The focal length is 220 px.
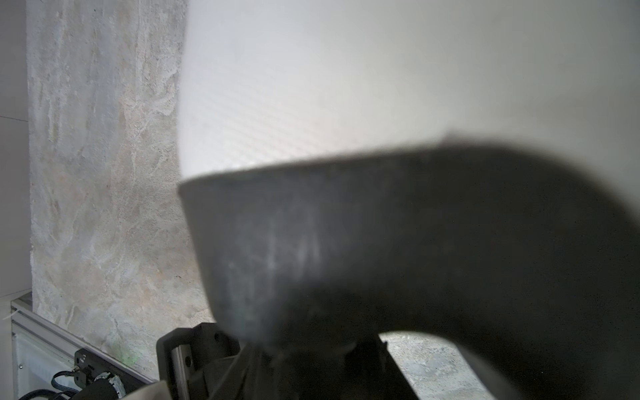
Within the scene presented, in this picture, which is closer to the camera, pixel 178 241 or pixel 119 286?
pixel 178 241

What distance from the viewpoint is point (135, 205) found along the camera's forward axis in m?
0.35

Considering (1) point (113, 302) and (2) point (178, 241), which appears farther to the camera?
(1) point (113, 302)

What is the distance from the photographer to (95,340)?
423mm

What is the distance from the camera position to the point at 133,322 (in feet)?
1.27

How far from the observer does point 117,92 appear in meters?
0.34

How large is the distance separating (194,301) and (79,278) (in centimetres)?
27.0

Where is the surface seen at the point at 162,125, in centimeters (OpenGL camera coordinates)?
(-21.1, 12.0, -32.4)

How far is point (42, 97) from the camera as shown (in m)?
0.39

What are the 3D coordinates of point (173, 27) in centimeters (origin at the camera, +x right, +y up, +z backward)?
(-18.1, 23.5, -30.0)

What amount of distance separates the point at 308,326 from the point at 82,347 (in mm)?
624

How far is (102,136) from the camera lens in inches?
14.21

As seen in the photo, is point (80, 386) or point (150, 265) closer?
point (150, 265)

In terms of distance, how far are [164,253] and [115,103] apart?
0.23 metres

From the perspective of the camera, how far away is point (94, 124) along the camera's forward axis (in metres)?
0.36

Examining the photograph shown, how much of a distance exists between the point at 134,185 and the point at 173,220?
0.09 meters

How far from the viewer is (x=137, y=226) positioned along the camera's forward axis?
1.178 feet
